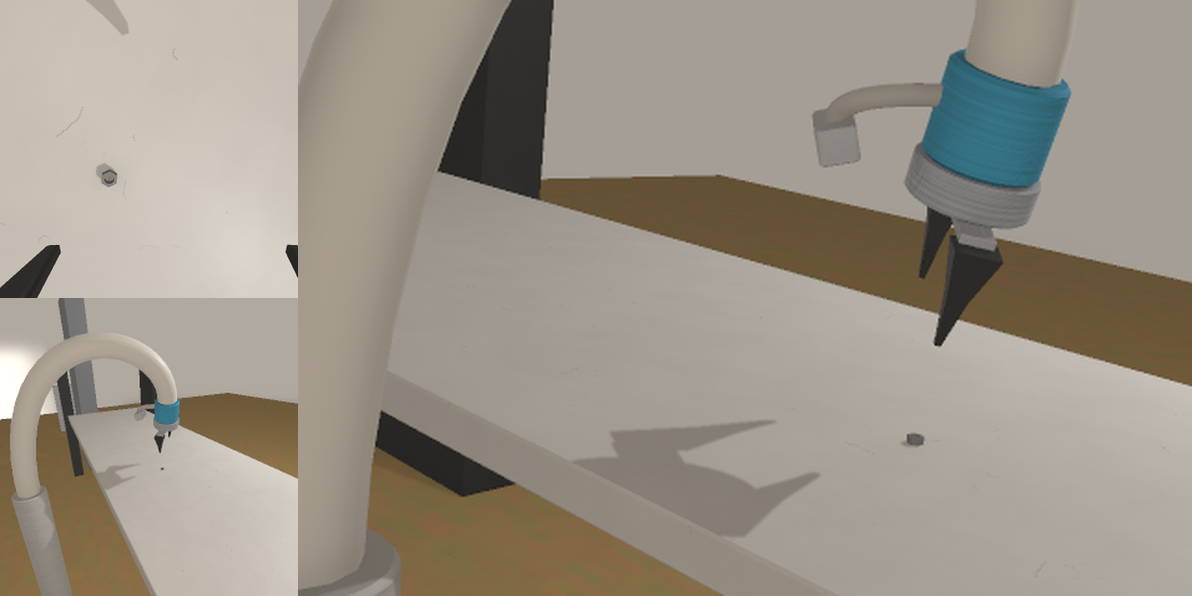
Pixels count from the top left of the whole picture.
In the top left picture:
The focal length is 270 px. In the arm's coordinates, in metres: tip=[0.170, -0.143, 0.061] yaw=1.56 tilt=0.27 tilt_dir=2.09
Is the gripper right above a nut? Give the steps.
Nut: at (110, 182)
Where the gripper would land: (148, 174)
Gap right in the image ≈ -0.025 m
Gap up in the image ≈ -0.002 m
Image right, in the arm's axes = (cos(yaw), sin(yaw)) = (cos(1.56), sin(1.56)) = (0.011, 1.000)
Image up, in the arm's axes = (-sin(yaw), cos(yaw)) = (-1.000, 0.011)
Move = gap right × image right + gap up × image up = -0.025 × (0.011, 1.000) + (-0.002) × (-1.000, 0.011) = (0.002, -0.025) m
Target = tip + move = (0.170, -0.143) + (0.002, -0.025) = (0.172, -0.168) m
Length of the move = √(0.002² + (-0.025)²) = 0.025 m
Lined up (within 0.02 m)? 0.025 ≥ 0.02, so no
